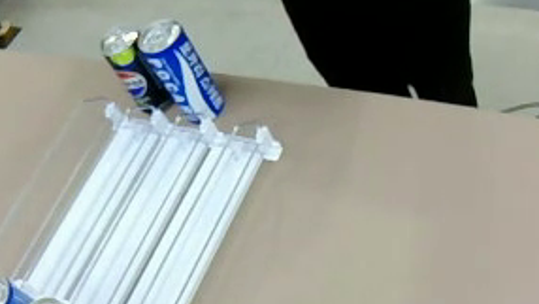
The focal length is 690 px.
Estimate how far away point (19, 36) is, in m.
2.835
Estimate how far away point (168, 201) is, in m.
0.766
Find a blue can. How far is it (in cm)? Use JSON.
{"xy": [164, 44], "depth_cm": 73.3}
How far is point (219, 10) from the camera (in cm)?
236.2
